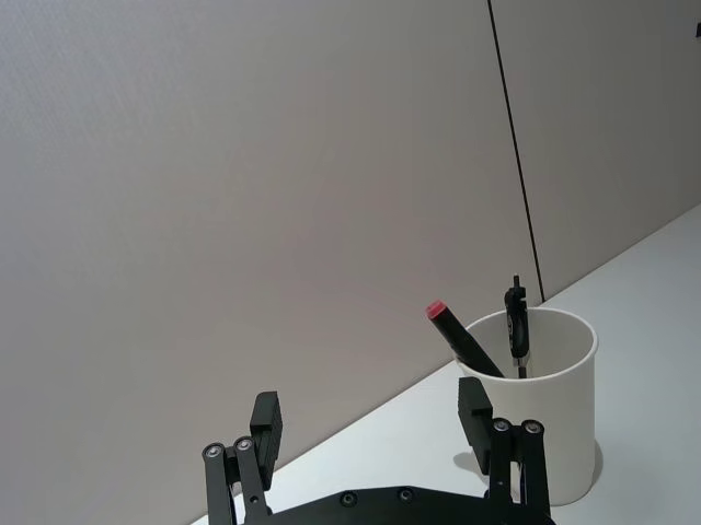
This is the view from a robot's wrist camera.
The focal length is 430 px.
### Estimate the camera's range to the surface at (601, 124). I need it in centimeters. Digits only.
53.6

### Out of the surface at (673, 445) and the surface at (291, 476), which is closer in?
surface at (673, 445)

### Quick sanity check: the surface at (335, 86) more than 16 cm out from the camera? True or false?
true

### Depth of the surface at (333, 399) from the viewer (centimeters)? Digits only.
41.2

